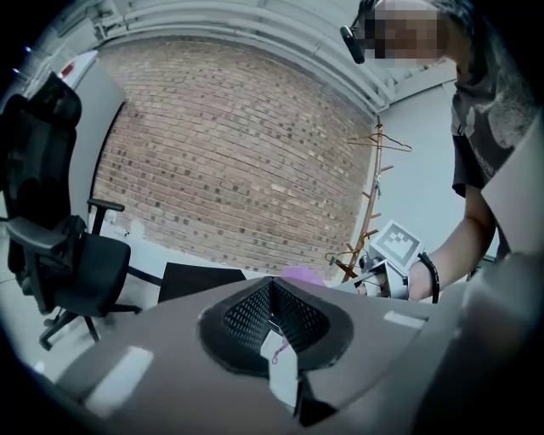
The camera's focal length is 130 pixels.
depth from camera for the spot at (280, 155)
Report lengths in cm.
roughly 97.5 cm
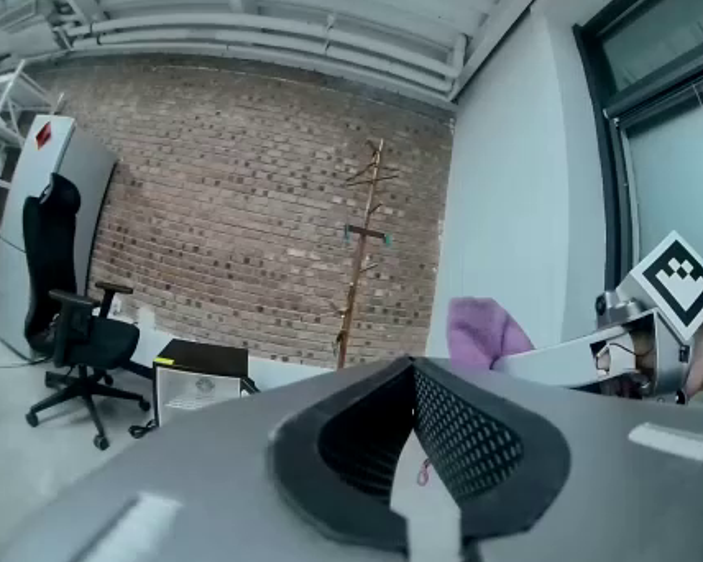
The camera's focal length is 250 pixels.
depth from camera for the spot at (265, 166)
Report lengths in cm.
roughly 162.8 cm
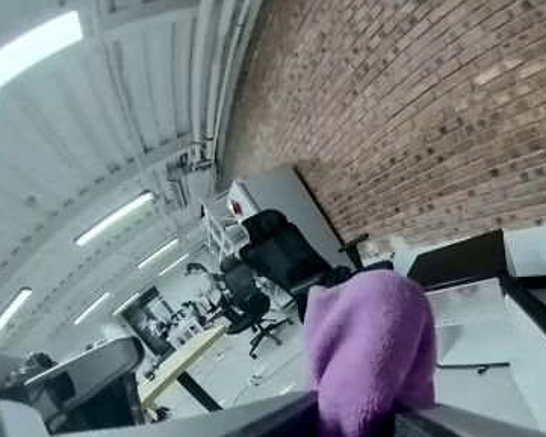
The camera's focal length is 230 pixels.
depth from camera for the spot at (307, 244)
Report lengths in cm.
roughly 157.2 cm
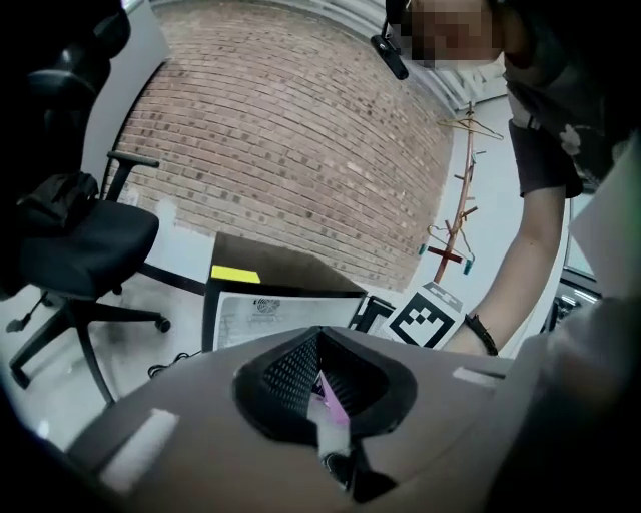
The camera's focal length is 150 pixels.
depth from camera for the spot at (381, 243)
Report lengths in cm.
roughly 113.0 cm
